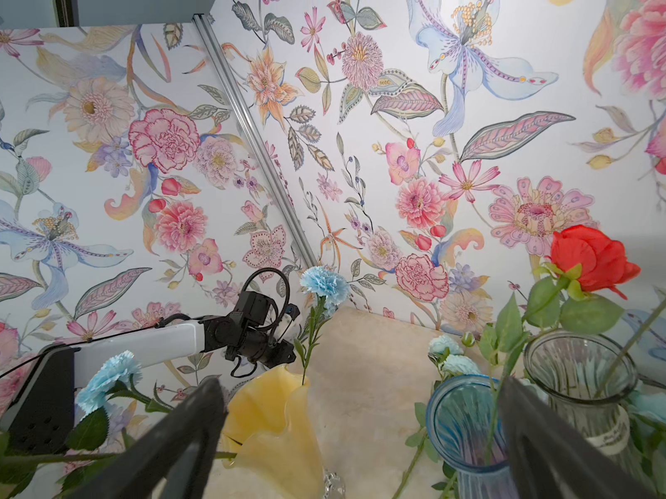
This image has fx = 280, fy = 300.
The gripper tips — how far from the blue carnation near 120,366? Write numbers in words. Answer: Four hundred one millimetres.
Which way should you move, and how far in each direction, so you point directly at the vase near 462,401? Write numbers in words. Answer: Right: one hundred seventeen millimetres, then down: two hundred fourteen millimetres.
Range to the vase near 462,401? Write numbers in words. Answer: Three hundred twenty-four millimetres.
